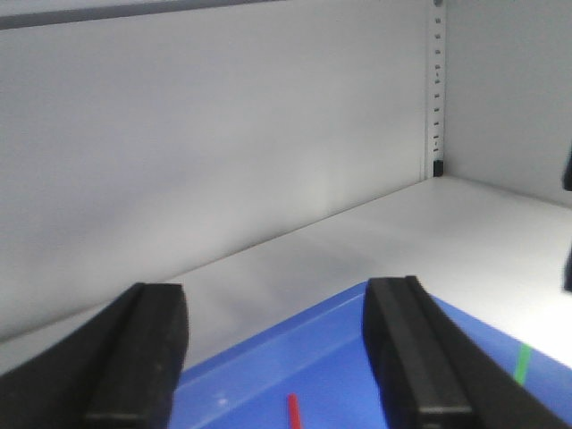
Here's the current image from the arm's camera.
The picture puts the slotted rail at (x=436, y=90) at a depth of 0.616 m.
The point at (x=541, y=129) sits 0.526 m from the camera.
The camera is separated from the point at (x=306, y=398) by 0.305 m.
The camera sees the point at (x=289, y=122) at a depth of 0.519 m.
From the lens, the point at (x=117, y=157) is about 0.427 m away.
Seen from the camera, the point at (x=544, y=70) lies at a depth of 0.504 m.
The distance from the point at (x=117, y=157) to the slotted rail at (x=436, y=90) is 0.434 m.
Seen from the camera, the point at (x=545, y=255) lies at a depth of 0.440 m.
